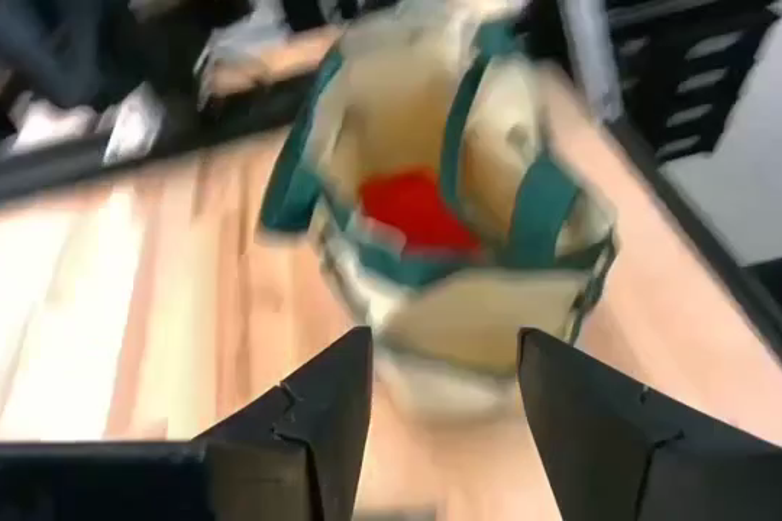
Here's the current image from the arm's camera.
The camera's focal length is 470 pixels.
aligned with the bag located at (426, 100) within 30 millimetres?
No.
Guess how far the bag is from the lens. Use mm. No need to be exact. Say it as you would aloud.
Two hundred fifty-six millimetres.
